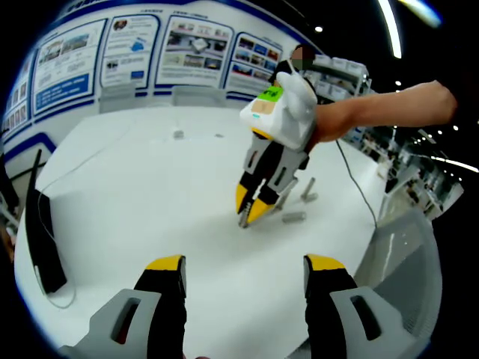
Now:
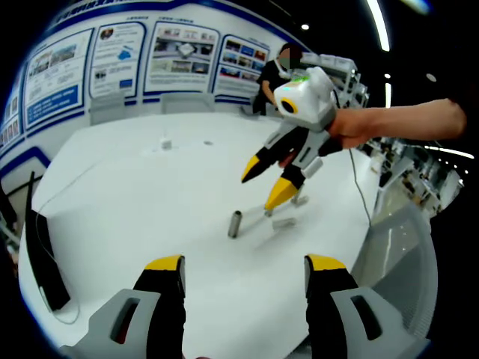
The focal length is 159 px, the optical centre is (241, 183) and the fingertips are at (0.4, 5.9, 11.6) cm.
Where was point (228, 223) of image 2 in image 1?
[232, 215]
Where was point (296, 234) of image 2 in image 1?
[304, 229]
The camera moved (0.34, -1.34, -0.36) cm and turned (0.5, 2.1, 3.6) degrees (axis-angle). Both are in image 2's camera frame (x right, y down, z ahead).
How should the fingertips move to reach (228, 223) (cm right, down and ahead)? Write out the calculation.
Match in image 1: (232, 215)
Lens distortion: small
With the camera's turn undone = (232, 215) rotated by (-0.5, -2.1, -3.6) degrees = (228, 217)
Shift in y = 217 - 223 = -6 px, too small to triangulate
Depth ≈ 29.1 cm
Right of the camera ≈ -2.5 cm
Down from the camera ≈ 7.5 cm
From the fingertips = (right, down, depth) - fingertips = (-2.5, 7.5, 29.1) - (0.4, 5.9, 11.6) = (-2.9, 1.6, 17.5) cm
Would closing now pinch that exact spot? no
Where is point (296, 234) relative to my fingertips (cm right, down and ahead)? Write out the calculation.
Match in image 1: (304, 229)
Lens distortion: small
With the camera's turn undone = (304, 229) rotated by (-0.5, -2.1, -3.6) degrees = (300, 226)
Shift in y = 226 - 234 = -8 px, too small to triangulate
Depth ≈ 29.6 cm
Right of the camera ≈ 11.1 cm
Down from the camera ≈ 10.4 cm
From the fingertips = (right, down, depth) - fingertips = (11.1, 10.4, 29.6) - (0.4, 5.9, 11.6) = (10.7, 4.5, 18.0) cm
Would closing now pinch that exact spot? no
